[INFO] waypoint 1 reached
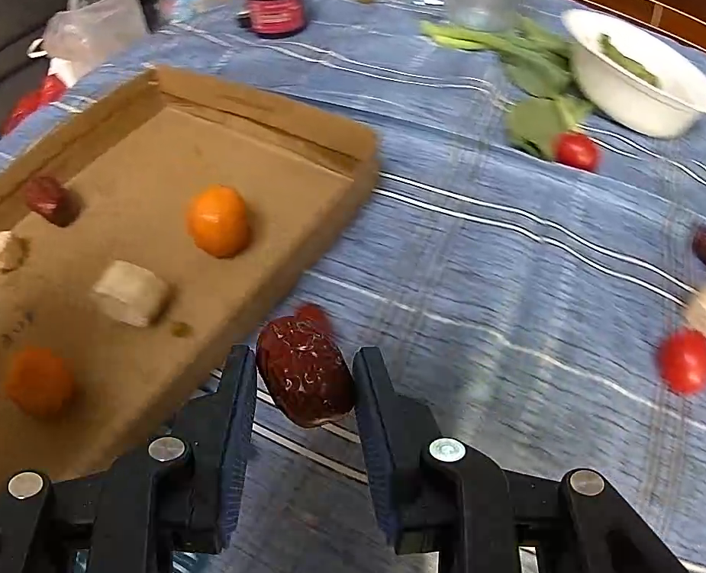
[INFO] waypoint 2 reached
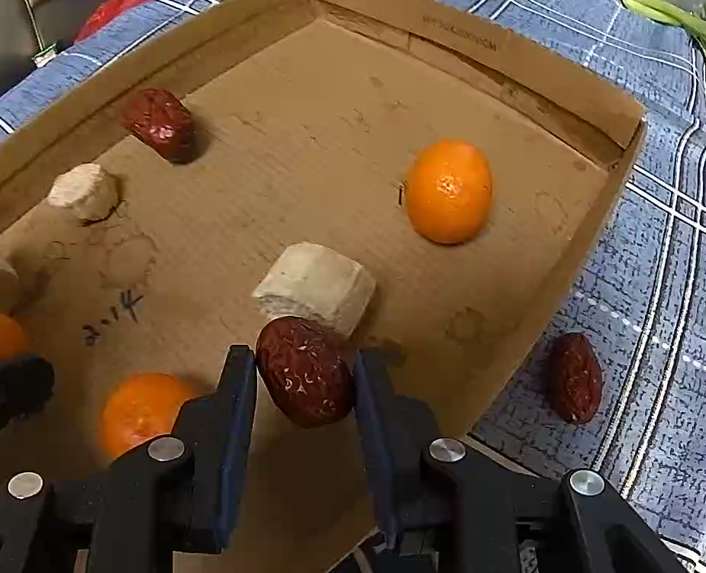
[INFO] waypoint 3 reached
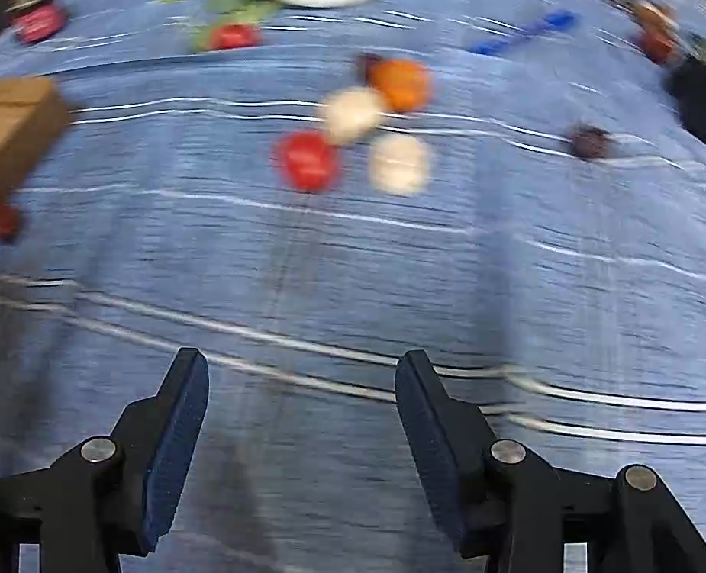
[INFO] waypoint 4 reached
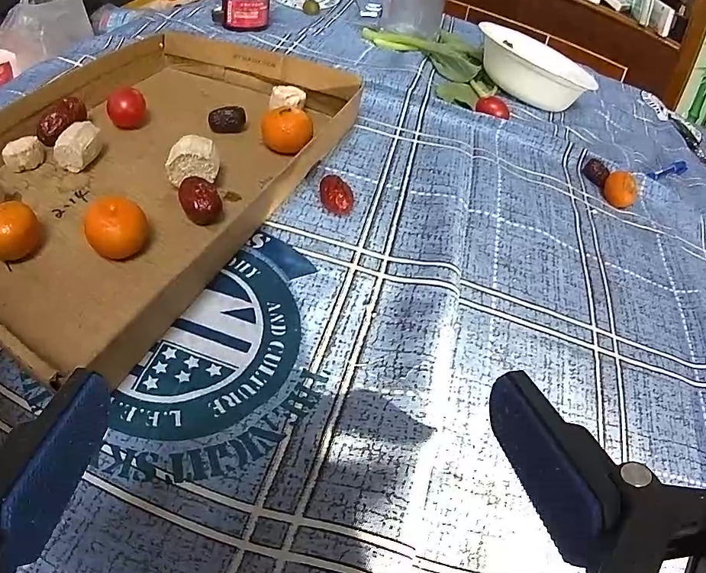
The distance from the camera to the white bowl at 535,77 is 420 mm.
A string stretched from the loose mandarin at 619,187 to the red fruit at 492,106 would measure 137 mm.
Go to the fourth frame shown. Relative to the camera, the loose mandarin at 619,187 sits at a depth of 350 mm.
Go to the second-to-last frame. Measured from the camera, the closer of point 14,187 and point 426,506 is point 426,506.
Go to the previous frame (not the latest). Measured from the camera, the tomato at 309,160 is 221 mm away.
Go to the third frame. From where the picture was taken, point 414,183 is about 226 mm away.
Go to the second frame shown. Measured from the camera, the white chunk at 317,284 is 134 mm away.
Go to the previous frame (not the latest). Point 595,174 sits 232 mm from the camera.
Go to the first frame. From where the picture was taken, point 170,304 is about 227 mm away.
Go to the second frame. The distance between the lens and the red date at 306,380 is 115 mm.
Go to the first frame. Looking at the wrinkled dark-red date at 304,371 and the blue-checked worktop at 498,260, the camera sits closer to the wrinkled dark-red date.
